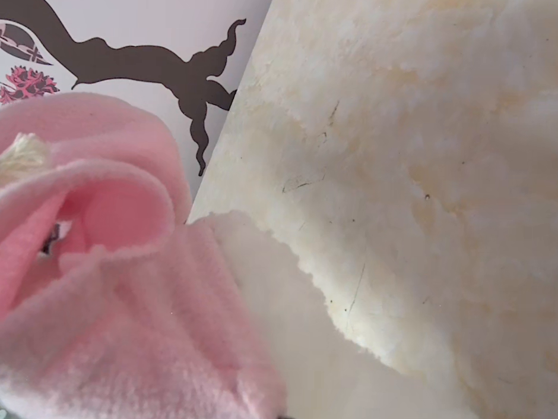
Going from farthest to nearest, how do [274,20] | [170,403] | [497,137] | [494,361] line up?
1. [274,20]
2. [497,137]
3. [494,361]
4. [170,403]

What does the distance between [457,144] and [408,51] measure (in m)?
0.096

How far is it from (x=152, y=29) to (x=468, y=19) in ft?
1.617

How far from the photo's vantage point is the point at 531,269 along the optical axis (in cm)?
18.7

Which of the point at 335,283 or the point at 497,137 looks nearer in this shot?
the point at 497,137

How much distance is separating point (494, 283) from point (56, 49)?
0.623 meters

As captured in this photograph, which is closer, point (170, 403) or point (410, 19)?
point (170, 403)

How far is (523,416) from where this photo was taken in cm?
17.4

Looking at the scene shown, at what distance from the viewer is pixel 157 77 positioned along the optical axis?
25.05 inches

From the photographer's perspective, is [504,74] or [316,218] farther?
[316,218]

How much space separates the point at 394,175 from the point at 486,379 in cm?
13.4

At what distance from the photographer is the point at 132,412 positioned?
0.101m

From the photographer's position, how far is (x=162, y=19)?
609 millimetres

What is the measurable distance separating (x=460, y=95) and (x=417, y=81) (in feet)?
0.139

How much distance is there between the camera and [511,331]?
187 mm

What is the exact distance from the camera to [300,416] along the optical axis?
5.66 inches

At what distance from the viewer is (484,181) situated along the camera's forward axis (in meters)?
0.220

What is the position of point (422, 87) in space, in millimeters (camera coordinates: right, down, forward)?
(99, -79, 278)

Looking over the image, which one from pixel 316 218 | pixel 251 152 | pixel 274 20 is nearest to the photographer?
pixel 316 218

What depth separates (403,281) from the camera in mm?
249

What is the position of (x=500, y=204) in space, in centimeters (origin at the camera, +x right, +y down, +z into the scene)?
(11.4, -0.3, 20.8)

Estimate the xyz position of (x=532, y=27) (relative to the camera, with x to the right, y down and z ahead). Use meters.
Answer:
(0.138, -0.093, 0.220)

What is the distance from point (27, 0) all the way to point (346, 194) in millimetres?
524
